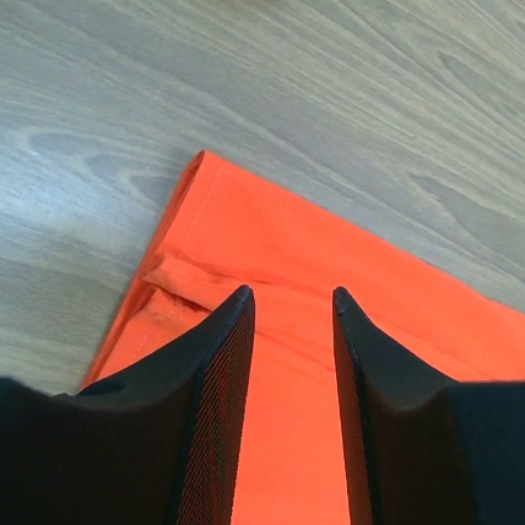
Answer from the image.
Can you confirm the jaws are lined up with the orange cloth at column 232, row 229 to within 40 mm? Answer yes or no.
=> no
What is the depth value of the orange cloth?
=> 273 mm
